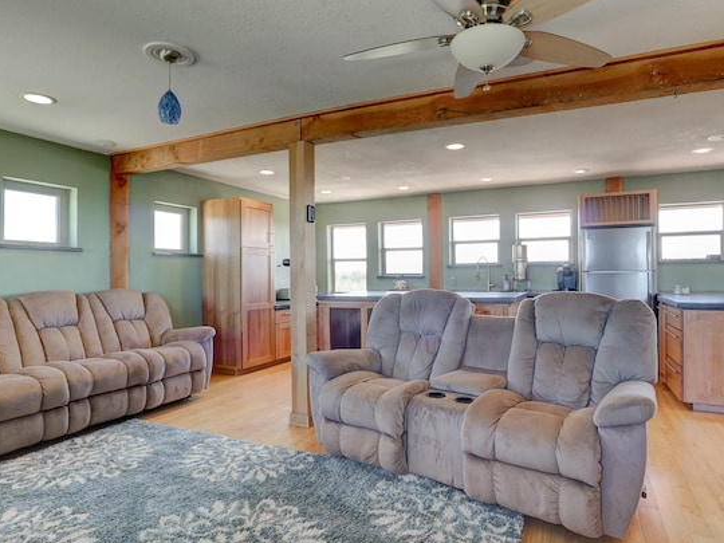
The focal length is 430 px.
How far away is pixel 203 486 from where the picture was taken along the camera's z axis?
8.05 ft

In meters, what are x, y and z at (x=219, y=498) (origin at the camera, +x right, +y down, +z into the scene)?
(-0.76, 1.21, 2.31)

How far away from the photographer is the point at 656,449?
2822 mm

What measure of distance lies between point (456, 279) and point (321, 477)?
4586mm

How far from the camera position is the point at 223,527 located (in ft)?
6.69

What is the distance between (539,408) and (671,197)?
4680mm

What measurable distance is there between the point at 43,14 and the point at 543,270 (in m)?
5.83

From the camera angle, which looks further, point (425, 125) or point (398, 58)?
point (425, 125)

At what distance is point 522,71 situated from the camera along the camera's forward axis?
2690 mm

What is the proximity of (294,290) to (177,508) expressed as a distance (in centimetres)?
171

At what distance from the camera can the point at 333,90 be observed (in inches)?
118

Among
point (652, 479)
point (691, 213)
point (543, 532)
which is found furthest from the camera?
point (691, 213)

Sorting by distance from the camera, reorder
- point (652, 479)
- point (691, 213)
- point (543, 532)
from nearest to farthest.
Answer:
point (543, 532) → point (652, 479) → point (691, 213)

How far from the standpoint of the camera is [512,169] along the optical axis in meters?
5.21

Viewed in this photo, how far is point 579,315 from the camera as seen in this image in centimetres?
244

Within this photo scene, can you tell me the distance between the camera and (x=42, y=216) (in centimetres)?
427

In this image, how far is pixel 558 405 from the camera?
230 cm

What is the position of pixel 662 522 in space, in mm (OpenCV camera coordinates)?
(1473, 1226, 2003)

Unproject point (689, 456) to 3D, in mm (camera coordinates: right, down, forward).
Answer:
(2157, 1217, 2689)

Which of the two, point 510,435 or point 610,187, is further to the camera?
point 610,187

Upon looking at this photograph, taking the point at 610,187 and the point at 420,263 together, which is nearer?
the point at 610,187

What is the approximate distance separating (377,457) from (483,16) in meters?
2.31

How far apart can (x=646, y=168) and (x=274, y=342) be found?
522cm
